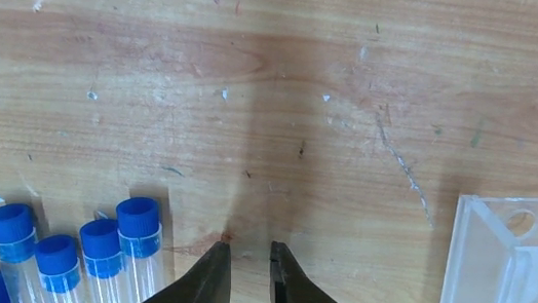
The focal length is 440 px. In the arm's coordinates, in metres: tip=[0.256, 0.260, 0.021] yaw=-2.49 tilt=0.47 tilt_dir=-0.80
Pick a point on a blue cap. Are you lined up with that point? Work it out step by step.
Blue cap: at (55, 248)
Spot straight below the gripper: (251, 251)
Gap right in the image ≈ -0.063 m
Gap up in the image ≈ 0.004 m
Image right, in the arm's axes = (cos(yaw), sin(yaw)) = (cos(-2.49), sin(-2.49)) = (-0.795, -0.606)
Image up, in the arm's axes = (-sin(yaw), cos(yaw)) = (0.606, -0.795)
Move = gap right * image right + gap up * image up = -0.063 * (-0.795, -0.606) + 0.004 * (0.606, -0.795) = (0.053, 0.035) m
Target = tip + move = (0.256, 0.260) + (0.053, 0.035) = (0.309, 0.295) m
Distance to move = sqrt(0.053^2 + 0.035^2) = 0.064 m
Lined up (within 0.02 m)? 0.064 >= 0.02, so no
